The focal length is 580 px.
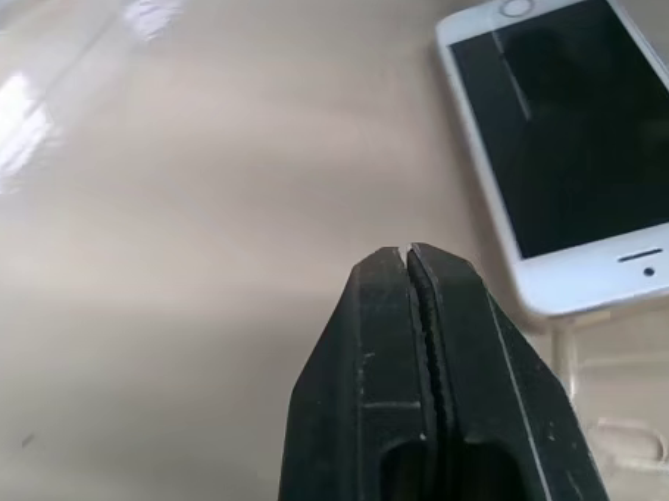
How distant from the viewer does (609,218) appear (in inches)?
5.20

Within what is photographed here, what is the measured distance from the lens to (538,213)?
138 millimetres

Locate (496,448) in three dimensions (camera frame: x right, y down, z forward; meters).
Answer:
(0.016, 0.020, 0.057)

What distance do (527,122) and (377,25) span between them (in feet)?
0.25

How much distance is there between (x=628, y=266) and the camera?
125 millimetres

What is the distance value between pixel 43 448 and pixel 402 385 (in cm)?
10.5

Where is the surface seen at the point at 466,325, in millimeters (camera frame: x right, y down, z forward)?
(16, 9, 70)

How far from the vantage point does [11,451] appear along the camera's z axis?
13.4 centimetres

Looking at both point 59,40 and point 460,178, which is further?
point 59,40

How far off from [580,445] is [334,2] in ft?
0.65

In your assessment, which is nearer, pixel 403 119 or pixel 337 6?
pixel 403 119

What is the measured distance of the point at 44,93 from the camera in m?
0.21

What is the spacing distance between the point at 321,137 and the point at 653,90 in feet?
0.31

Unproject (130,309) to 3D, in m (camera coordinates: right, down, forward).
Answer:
(-0.052, 0.015, 0.150)

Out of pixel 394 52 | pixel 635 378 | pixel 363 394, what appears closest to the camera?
pixel 363 394

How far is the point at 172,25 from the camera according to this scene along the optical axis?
22.8cm

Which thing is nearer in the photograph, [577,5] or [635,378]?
[635,378]

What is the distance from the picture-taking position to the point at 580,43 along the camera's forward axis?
16.8 cm

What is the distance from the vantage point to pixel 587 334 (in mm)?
126

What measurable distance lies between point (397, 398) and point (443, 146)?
0.12m

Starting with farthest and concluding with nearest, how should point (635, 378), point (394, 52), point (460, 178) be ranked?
point (394, 52) > point (460, 178) > point (635, 378)

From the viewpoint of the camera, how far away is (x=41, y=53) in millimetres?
222
